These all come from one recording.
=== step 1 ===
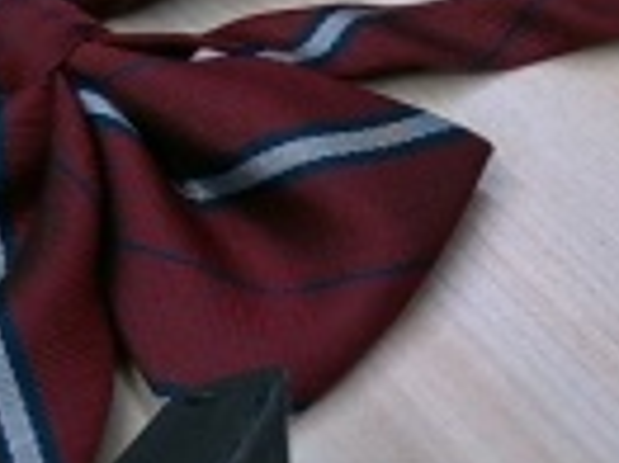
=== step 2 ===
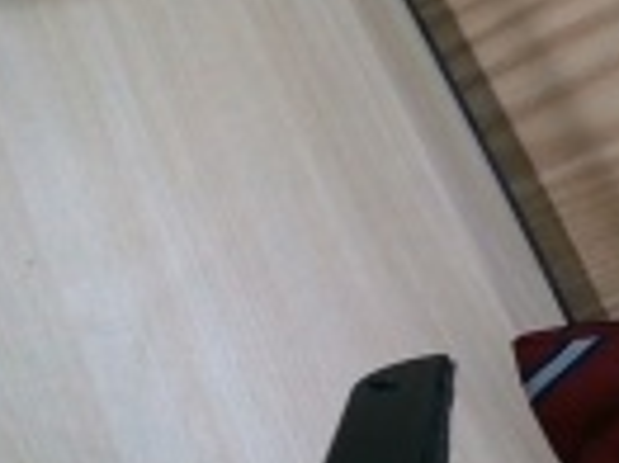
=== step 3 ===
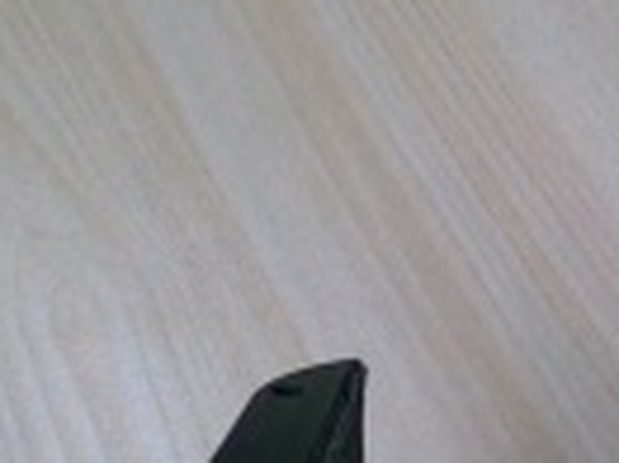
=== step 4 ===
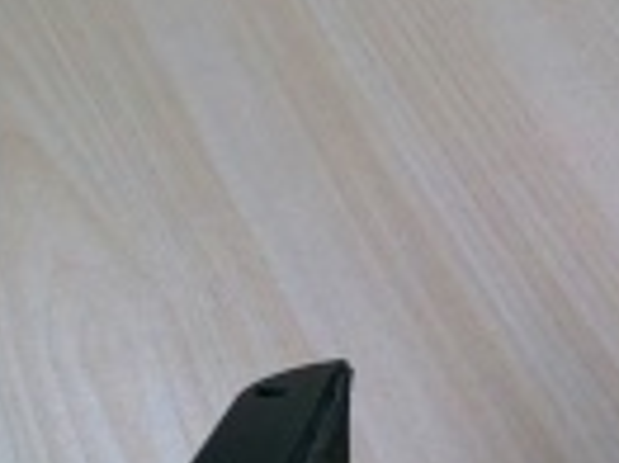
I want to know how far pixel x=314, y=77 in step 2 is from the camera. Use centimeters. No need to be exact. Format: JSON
{"answer_cm": 30}
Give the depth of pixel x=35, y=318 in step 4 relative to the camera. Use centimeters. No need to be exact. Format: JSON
{"answer_cm": 21}
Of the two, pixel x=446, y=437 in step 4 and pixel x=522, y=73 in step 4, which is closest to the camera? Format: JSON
{"answer": "pixel x=446, y=437 in step 4"}
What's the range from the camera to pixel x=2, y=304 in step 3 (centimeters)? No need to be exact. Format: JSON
{"answer_cm": 20}
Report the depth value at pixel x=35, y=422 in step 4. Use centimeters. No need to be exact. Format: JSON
{"answer_cm": 20}
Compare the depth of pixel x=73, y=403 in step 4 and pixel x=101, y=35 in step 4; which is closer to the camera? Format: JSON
{"answer": "pixel x=73, y=403 in step 4"}
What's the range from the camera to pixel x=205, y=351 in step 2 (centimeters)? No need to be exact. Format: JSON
{"answer_cm": 29}
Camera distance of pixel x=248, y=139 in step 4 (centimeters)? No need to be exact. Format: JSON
{"answer_cm": 22}
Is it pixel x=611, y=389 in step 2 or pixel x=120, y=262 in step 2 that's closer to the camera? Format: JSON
{"answer": "pixel x=611, y=389 in step 2"}
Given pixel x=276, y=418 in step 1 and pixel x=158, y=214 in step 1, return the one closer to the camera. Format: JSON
{"answer": "pixel x=276, y=418 in step 1"}
